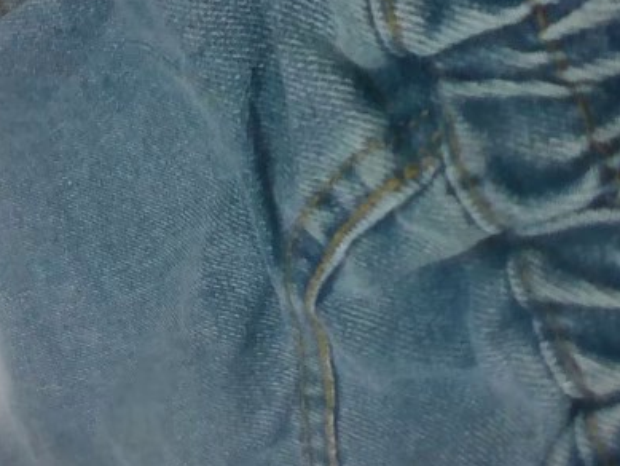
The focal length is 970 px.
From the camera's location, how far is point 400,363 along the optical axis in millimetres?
169

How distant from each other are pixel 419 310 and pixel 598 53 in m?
0.06

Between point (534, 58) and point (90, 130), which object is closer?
point (534, 58)

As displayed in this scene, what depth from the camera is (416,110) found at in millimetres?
147

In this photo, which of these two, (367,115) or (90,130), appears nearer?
(367,115)

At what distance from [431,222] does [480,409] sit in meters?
0.03

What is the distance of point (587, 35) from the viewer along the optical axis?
0.12m

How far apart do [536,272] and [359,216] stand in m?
0.03

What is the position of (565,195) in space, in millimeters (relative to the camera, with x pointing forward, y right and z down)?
(131, 35, -5)

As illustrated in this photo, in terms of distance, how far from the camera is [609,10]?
11.8 centimetres

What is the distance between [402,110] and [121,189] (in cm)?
8.3

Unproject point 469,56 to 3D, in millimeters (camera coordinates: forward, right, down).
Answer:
(135, 23, -25)

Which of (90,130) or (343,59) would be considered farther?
(90,130)

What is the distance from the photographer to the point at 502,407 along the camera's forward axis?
6.11 inches

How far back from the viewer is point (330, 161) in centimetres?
15.7

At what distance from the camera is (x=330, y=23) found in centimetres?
15.1

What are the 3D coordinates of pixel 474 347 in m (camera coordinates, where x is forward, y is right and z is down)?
(0.155, 0.026, 0.018)

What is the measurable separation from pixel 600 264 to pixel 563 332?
1.3 cm

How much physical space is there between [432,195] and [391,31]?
0.03 m

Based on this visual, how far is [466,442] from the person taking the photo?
0.17 meters

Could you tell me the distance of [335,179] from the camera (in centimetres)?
15.8
